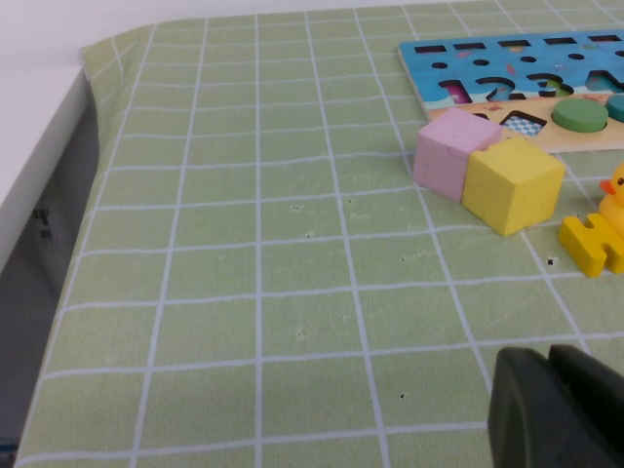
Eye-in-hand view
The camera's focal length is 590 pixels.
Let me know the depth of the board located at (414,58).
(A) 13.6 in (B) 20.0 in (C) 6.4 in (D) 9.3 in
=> B
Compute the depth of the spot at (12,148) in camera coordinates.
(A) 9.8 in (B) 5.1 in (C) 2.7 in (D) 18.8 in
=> D
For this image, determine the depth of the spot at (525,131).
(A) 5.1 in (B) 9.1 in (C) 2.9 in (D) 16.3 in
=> D
